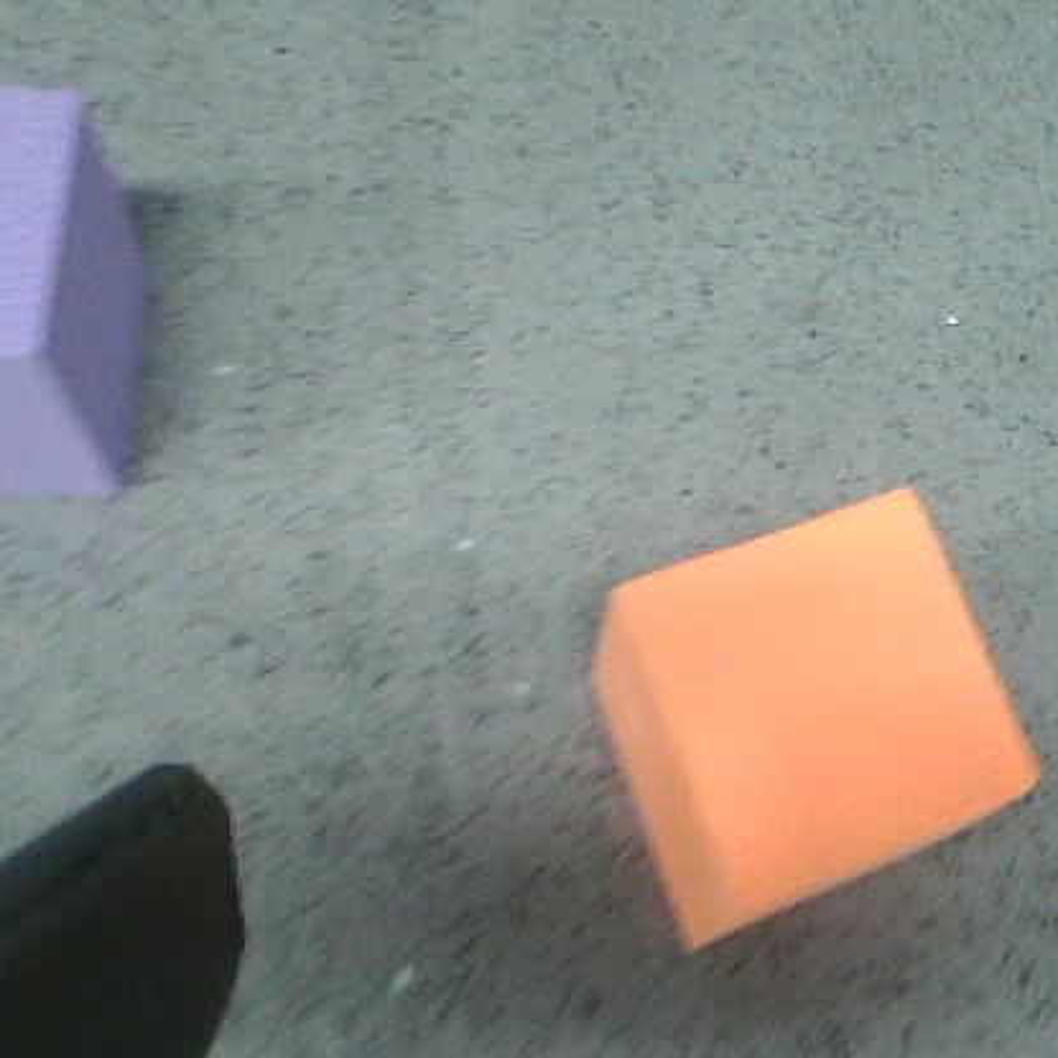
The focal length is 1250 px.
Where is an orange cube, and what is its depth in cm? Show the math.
Position in the image: (811, 720)
Edge pixels: (730, 548), (867, 869)
Apparent size = √((867 − 730)² + (869 − 548)²) = 349 px
Physical size ≈ 5.9 cm
Depth = focal length × physical size / apparent size = 1250 × 5.9 / 349 = 21.1 cm
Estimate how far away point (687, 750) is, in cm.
20.6
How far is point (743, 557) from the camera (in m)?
0.221
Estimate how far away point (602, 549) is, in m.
0.284
